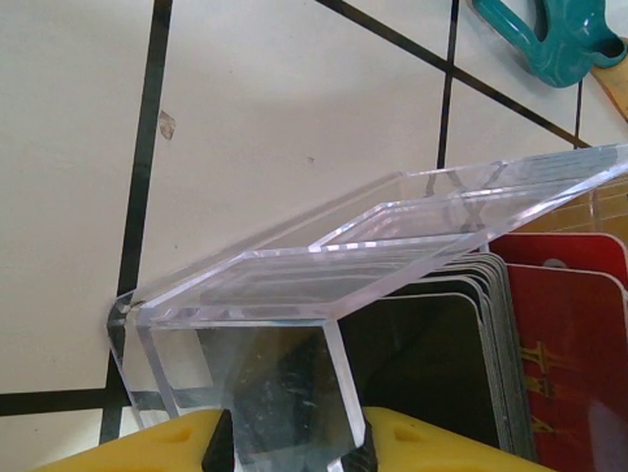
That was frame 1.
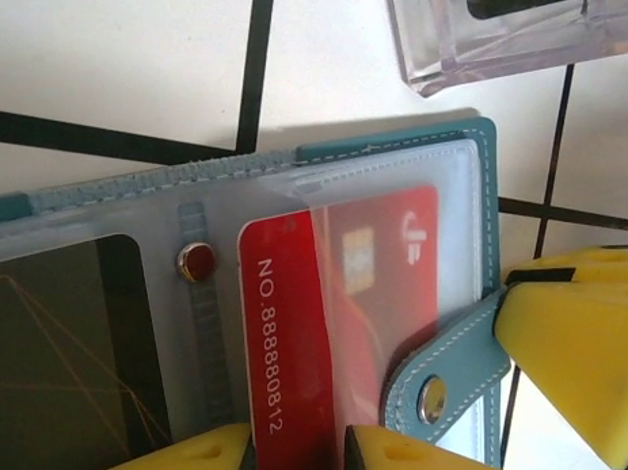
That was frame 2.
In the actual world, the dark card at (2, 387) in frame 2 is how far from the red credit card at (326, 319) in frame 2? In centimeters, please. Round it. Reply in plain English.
That's roughly 5 cm.
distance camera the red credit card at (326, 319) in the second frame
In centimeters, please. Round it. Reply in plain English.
The red credit card at (326, 319) in the second frame sits about 9 cm away.
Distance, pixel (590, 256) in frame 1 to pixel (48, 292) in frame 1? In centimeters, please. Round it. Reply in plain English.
Somewhere around 10 cm.
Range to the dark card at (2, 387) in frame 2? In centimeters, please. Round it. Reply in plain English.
Its depth is about 7 cm.
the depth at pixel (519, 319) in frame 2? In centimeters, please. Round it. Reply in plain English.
Close to 12 cm.
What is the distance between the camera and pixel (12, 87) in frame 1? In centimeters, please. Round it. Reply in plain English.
That's 9 cm.
